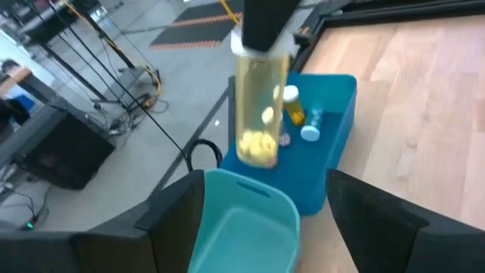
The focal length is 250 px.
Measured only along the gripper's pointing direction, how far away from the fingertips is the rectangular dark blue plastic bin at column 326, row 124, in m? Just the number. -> 0.256
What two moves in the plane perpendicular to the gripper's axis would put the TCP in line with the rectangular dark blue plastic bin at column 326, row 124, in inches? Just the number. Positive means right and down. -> +4.4, +2.0
